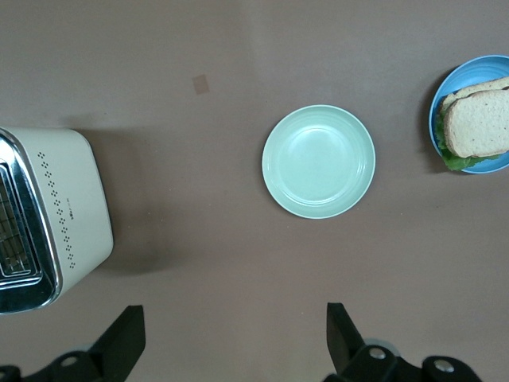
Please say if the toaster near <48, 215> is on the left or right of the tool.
left
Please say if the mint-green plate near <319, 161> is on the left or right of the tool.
right
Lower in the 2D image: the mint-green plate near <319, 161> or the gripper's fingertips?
the gripper's fingertips
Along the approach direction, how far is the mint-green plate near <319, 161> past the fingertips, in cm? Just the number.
39.8
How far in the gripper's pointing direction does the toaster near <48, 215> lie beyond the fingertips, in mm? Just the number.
237
